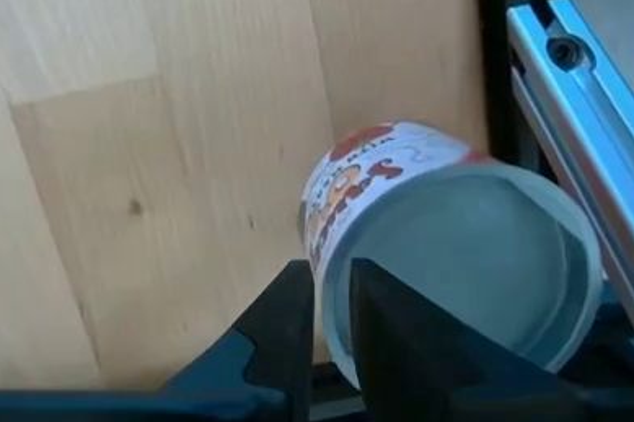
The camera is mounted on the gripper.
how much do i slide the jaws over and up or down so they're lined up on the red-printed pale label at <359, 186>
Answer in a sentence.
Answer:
To face the red-printed pale label at <359, 186> head-on, the hand should translate 0.4 inches to the right and 0.6 inches up.
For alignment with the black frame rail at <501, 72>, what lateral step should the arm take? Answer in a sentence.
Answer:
Taken left-right from the claw, the black frame rail at <501, 72> is located 2.3 inches to the right.
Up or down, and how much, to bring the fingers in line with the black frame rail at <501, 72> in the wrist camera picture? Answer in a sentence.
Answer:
Aligning the fingers with the black frame rail at <501, 72>, as seen in the wrist camera, takes a vertical move of 1.4 inches up.
